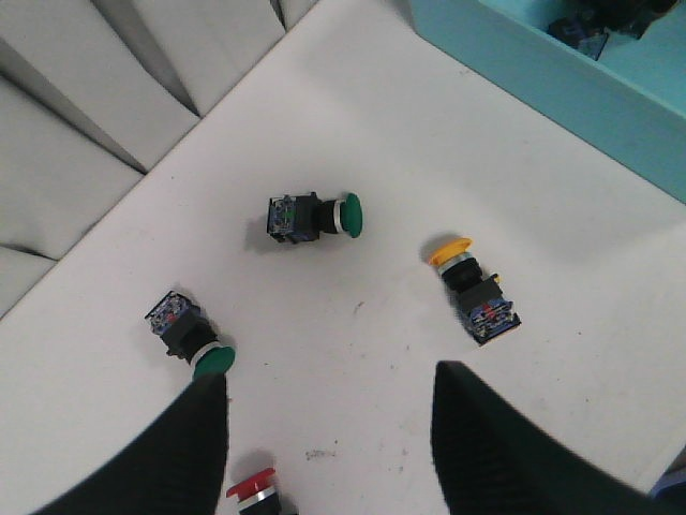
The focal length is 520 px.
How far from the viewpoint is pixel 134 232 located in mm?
502

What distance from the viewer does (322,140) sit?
1.613ft

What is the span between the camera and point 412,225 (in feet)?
1.460

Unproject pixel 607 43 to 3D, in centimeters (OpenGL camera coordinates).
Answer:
(22.6, 16.3, -45.5)

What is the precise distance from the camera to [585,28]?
0.428 meters

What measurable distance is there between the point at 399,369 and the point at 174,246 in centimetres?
23.5

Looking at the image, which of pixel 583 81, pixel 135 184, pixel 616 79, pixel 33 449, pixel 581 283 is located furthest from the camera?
pixel 135 184

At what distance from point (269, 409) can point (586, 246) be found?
11.04 inches

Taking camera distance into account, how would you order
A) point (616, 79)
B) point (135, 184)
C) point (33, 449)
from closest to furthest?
1. point (616, 79)
2. point (33, 449)
3. point (135, 184)

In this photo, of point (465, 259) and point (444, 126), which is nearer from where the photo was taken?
point (465, 259)

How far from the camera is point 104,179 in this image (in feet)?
1.571

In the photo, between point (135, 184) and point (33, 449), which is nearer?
point (33, 449)

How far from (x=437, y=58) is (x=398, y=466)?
0.353m

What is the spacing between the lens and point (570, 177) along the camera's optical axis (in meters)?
0.429

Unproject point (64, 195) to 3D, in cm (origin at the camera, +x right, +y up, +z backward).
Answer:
(-23.7, 3.3, -45.1)

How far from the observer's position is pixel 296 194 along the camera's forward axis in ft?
1.571

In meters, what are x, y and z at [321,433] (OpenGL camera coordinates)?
(-0.017, -0.155, -0.409)

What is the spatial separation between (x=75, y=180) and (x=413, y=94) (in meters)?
0.306

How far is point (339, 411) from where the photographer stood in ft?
1.350

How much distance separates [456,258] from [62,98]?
310 mm

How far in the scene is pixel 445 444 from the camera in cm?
9.6

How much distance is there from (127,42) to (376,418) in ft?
1.144
